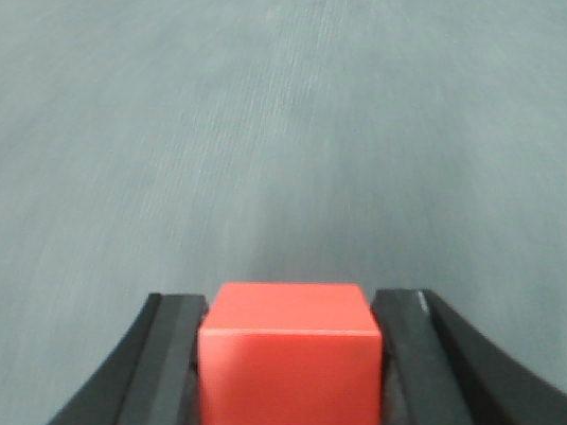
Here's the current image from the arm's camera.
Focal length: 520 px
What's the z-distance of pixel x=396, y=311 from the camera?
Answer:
approx. 103 millimetres
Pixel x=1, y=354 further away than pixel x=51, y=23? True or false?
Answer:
false
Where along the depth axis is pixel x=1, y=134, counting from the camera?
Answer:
approx. 272 millimetres
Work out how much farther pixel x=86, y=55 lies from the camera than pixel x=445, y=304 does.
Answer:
approx. 180 millimetres
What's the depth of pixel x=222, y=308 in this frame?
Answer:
approx. 108 millimetres
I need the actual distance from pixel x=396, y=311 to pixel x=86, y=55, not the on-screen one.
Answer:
approx. 249 millimetres
